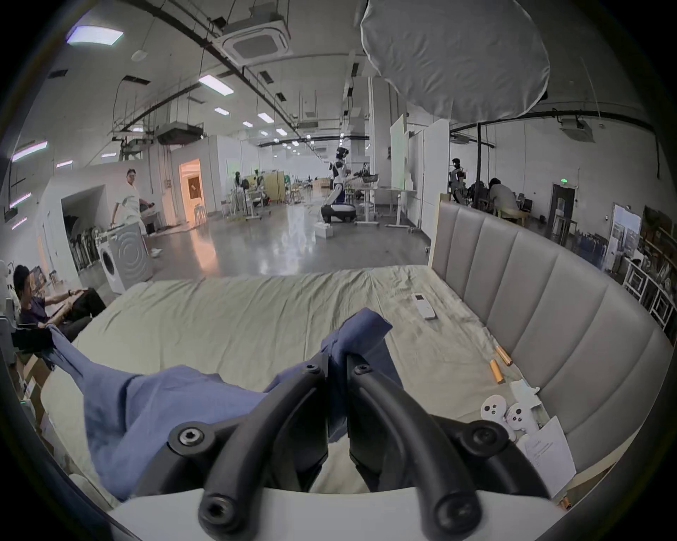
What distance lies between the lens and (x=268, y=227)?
416.1 cm

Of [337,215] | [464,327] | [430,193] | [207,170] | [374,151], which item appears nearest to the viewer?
[464,327]

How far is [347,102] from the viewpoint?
5426 millimetres

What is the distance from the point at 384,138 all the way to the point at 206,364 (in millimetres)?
6066

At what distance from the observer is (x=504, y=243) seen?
46.7cm

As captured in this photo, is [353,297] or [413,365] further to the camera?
[353,297]

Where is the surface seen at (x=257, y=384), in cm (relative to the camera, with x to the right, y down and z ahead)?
(-21.0, 29.3, 43.6)

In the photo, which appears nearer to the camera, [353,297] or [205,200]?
[353,297]

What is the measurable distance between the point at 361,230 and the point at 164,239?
5378mm

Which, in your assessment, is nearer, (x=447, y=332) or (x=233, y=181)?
(x=447, y=332)

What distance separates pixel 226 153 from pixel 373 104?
5.132m

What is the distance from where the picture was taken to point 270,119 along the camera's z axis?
555.1 centimetres

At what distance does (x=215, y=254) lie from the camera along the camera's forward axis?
284.4 cm

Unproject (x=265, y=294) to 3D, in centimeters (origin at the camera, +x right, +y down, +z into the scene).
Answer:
(-31.6, 10.2, 82.0)

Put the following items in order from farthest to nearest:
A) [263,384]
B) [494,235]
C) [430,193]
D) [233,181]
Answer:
[233,181] > [430,193] > [494,235] > [263,384]

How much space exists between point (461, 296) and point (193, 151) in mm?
8304

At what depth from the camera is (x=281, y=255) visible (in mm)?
2604

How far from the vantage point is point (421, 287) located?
808 mm

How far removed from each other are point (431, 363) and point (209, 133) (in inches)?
341.56

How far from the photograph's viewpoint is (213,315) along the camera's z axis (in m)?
0.686

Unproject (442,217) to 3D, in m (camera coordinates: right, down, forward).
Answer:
(0.479, -0.247, 0.824)

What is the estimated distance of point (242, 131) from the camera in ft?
18.853

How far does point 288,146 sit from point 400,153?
469.0 cm
